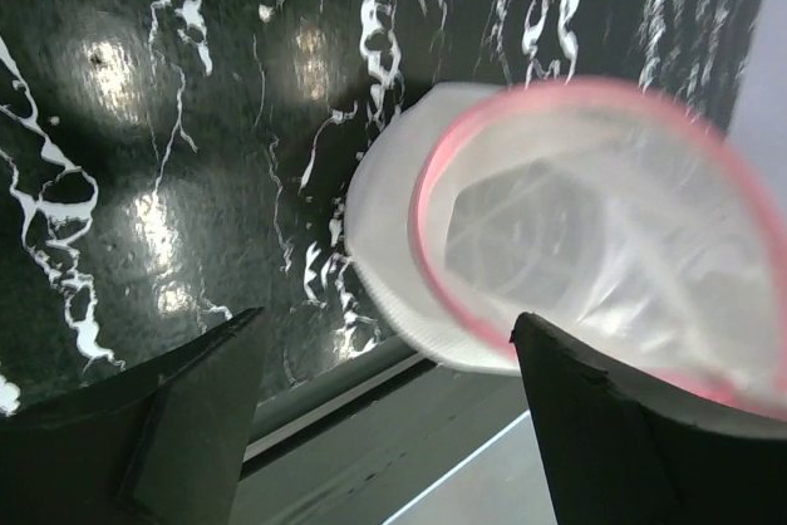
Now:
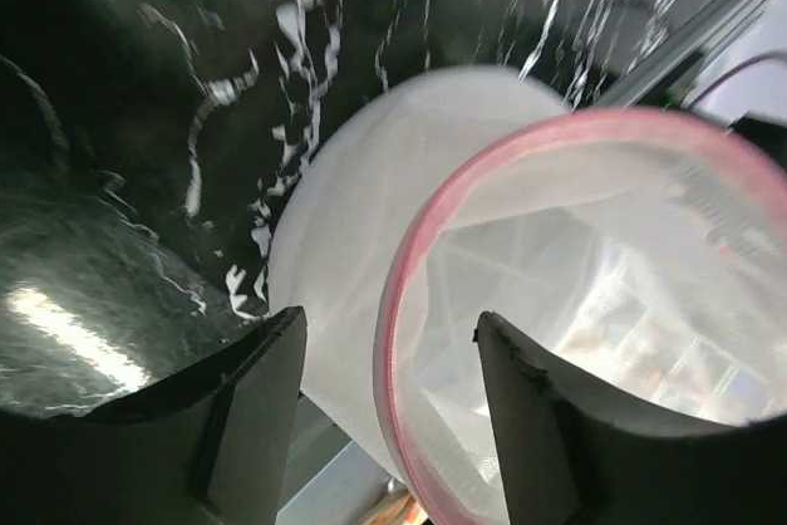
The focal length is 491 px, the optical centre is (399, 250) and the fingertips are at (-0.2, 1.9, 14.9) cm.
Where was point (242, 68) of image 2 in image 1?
[349, 109]
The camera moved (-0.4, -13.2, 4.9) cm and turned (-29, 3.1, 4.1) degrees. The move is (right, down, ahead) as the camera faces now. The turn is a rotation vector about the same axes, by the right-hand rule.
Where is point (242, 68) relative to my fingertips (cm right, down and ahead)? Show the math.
Match in image 1: (349, 109)
Lens distortion: small
Without the rotation = (349, 109) rotated by (29, -3.1, -4.1) degrees = (273, -237)
Shift in y = -237 − 68 = -305 px
Pixels from centre = -237 − 250 = -487 px
Depth = (focal length × move down − pixels from centre × move ahead) / shift = (491 × (-13.2) − (-487) × 4.9) / (-305) = (-6481.2 − (-2386.3)) / (-305) = -4094.9 / (-305) = 13.4 cm
Right of the camera = (x − centre x) × depth / focal length = (242 − 399) × 13.4 / 491 = -4.3 cm
Down from the camera = (y − centre y) × depth / focal length = (68 − 250) × 13.4 / 491 = -5.0 cm
From the fingertips = (right, down, depth) − fingertips = (-4.3, -5.0, 13.4) − (-0.2, 1.9, 14.9) = (-4.1, -6.9, -1.5) cm
Between the fingers? no
